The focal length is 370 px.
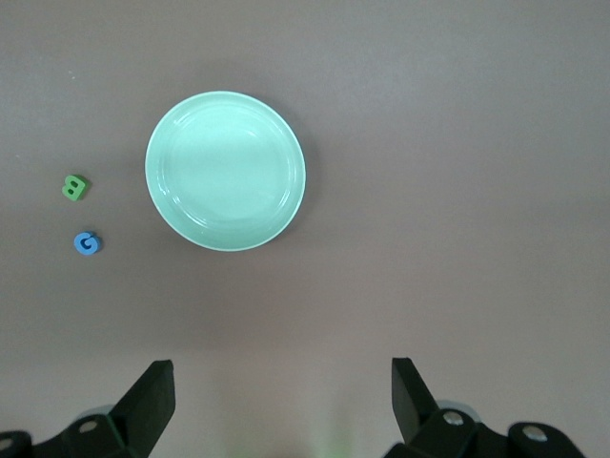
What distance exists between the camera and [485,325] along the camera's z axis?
55.4 cm

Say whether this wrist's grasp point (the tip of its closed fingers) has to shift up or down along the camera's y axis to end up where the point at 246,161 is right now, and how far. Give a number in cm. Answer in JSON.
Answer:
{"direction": "up", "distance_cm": 14.8}

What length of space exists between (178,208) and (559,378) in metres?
0.638

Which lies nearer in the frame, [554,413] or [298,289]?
[298,289]

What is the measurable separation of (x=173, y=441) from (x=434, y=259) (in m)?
0.522

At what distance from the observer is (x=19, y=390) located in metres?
0.586

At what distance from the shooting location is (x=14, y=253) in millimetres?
516

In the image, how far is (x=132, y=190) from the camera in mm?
490

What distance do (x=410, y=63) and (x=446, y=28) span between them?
0.056 m

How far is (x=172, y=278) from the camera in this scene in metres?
0.528

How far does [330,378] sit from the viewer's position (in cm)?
58.0

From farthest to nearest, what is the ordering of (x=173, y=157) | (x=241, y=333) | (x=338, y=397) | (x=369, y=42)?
(x=338, y=397)
(x=241, y=333)
(x=173, y=157)
(x=369, y=42)

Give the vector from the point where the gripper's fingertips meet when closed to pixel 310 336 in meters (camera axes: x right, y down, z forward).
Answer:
(0.015, 0.100, 0.394)

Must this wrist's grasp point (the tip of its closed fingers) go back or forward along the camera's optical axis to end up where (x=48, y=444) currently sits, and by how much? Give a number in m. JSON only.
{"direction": "back", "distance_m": 0.060}

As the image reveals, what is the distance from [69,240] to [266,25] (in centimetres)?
39.1

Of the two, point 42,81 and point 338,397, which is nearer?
point 42,81

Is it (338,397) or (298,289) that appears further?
(338,397)

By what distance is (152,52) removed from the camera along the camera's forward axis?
0.440m

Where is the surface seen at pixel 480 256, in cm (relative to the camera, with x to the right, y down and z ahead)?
(24.6, 3.6, 52.0)

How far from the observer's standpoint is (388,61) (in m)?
0.444

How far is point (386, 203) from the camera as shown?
497 mm

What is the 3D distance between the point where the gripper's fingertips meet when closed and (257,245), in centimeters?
32.7

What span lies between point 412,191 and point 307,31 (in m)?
0.237

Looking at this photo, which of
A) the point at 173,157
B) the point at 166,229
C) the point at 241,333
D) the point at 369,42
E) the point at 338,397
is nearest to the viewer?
the point at 369,42

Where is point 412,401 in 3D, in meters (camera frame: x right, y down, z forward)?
(0.033, 0.054, 0.116)

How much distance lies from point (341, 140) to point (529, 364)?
0.459 m

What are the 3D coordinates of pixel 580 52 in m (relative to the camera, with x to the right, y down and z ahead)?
(0.330, -0.215, 0.441)
